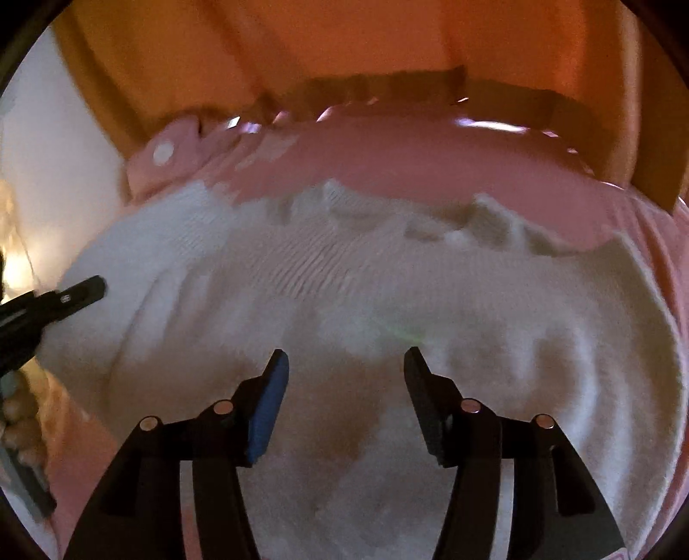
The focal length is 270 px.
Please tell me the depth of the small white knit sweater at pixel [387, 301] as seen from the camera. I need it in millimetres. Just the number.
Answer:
175
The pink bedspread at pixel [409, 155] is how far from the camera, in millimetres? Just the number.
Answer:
279
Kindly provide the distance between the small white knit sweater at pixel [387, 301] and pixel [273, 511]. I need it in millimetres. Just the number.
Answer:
156
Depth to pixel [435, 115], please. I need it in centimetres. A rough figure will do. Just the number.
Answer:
33
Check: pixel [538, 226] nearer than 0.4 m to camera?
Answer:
yes
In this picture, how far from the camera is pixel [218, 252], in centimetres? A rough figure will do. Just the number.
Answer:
26
